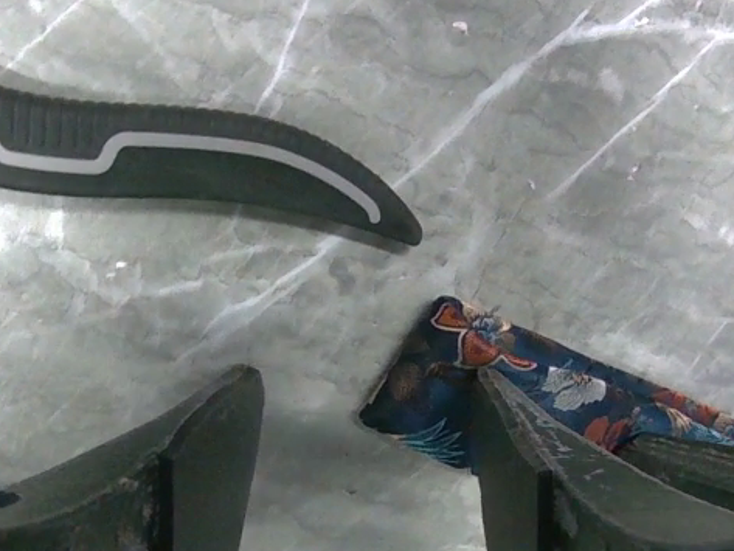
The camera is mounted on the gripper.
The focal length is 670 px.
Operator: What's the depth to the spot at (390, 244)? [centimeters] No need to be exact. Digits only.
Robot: 15
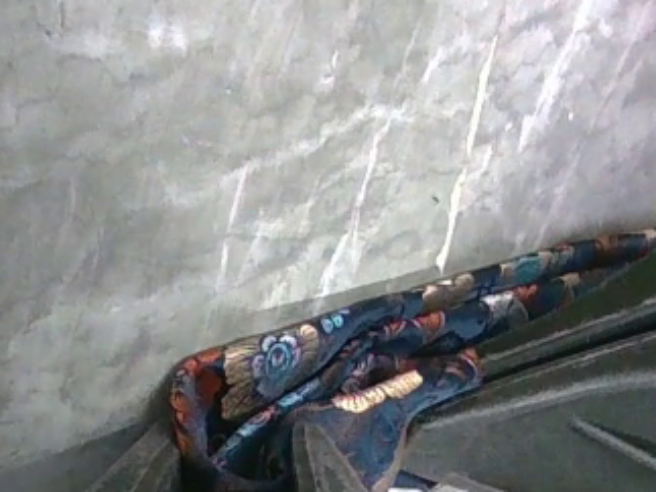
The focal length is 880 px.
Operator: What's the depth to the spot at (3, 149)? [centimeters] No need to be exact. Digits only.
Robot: 11
